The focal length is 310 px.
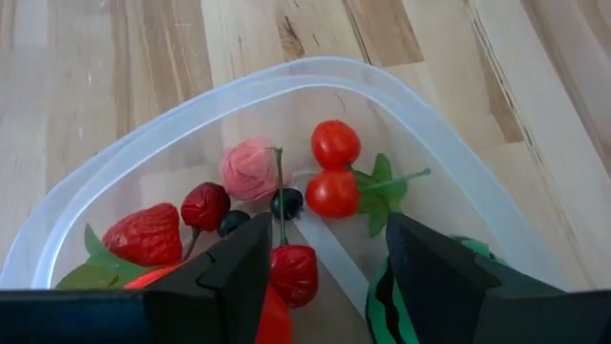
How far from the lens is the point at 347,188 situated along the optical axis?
14.2cm

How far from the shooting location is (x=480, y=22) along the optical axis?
21.7 centimetres

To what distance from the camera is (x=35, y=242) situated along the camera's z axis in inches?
5.79

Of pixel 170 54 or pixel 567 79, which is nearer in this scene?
pixel 170 54

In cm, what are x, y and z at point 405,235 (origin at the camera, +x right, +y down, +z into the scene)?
(2.8, 1.7, 9.0)

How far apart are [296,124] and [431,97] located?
0.289 ft

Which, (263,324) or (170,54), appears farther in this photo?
(170,54)

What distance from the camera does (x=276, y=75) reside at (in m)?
0.188

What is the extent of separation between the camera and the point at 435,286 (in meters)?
0.075

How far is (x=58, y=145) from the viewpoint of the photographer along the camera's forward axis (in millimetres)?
163

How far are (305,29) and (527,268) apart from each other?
0.192 meters

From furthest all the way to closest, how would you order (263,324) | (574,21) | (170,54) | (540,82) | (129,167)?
(574,21)
(540,82)
(170,54)
(129,167)
(263,324)

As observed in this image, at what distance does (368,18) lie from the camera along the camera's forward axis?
0.684 feet

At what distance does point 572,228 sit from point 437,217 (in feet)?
0.266

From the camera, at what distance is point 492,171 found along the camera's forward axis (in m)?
0.182

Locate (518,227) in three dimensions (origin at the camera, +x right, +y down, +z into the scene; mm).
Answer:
(119, 29, 173)

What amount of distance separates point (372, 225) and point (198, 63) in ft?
0.456
